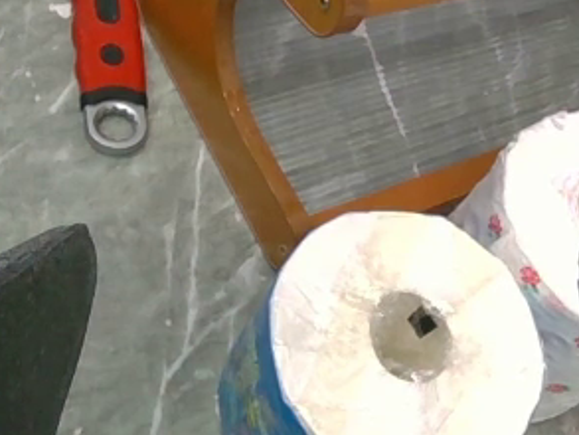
- what's the real distance point <30, 74> to point <180, 410>
- 192 millimetres or so.
- Judging from the image, how far is point <408, 410> from point <285, 208>?
- That's roughly 134 millimetres.
- What distance is point <30, 74> from the camera at?
- Roughly 454 millimetres.
- Find out if point <408, 410> is farther than 600 millimetres from the camera
Write 1 for yes and 0 for no.
- 0
- Point <180, 410> or point <311, 362>: which one is nearer the camera?
- The closer one is point <311, 362>.
- How much farther into the scene does point <285, 208> lie than point <356, 291>?
- The gap is 86 millimetres.
- What distance is point <530, 362> from the camera at?
- The depth is 328 millimetres.
